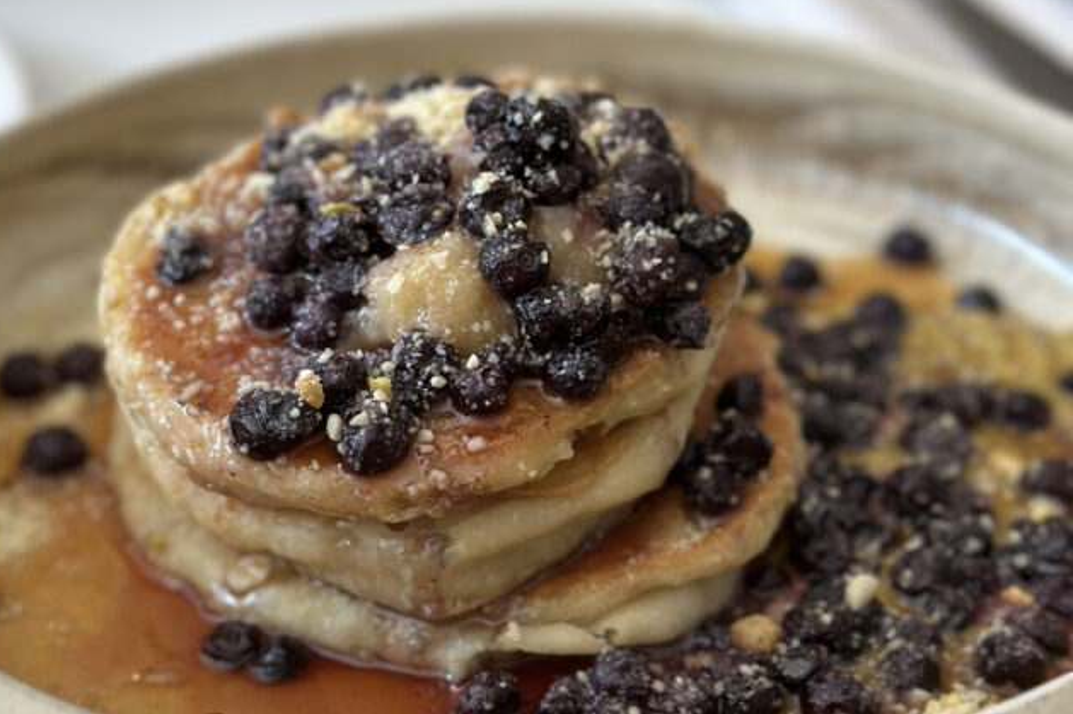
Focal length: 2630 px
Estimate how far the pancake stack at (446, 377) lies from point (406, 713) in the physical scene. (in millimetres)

Roughly 59 millimetres.

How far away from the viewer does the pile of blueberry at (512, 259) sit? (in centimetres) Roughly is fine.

Roughly 44 centimetres.

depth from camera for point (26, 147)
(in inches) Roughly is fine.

Roughly 22 inches.

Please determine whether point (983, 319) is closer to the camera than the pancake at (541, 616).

Nope.

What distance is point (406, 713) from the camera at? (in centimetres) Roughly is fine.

Roughly 45 centimetres.

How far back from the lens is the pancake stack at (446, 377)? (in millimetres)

Roughly 440 millimetres.

